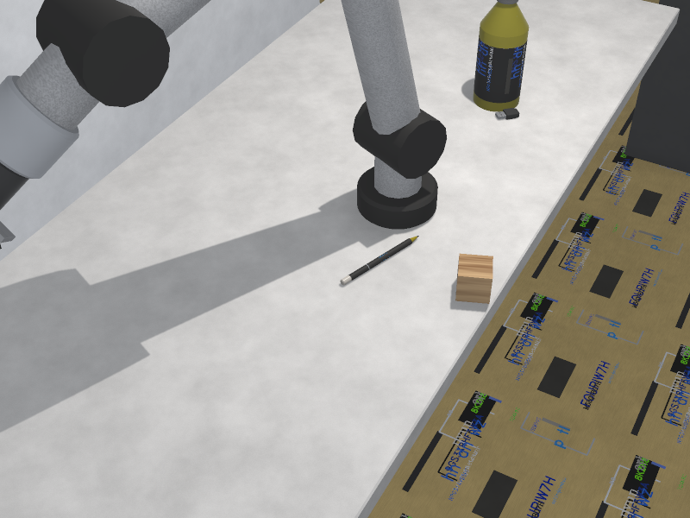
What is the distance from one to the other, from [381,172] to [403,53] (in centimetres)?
17.2

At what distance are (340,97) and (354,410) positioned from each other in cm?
59.1

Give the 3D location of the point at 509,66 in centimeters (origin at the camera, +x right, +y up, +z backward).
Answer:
(22.8, 26.8, -132.7)

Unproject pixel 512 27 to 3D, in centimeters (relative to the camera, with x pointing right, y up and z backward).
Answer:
(22.7, 31.4, -129.6)

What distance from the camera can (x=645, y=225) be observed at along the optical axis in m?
2.497

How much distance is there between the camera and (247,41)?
1794mm

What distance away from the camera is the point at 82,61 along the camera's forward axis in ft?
2.395

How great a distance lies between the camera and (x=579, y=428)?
199.9cm

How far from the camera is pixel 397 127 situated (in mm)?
1094

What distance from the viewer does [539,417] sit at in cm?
202.2

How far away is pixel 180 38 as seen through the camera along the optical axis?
1605 millimetres

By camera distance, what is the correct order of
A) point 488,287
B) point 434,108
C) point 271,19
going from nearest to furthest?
point 488,287 < point 434,108 < point 271,19

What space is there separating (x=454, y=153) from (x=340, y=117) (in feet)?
0.586

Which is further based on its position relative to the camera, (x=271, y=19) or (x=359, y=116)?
(x=271, y=19)

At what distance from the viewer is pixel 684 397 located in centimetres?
206.1

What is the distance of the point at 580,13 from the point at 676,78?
1.037 meters
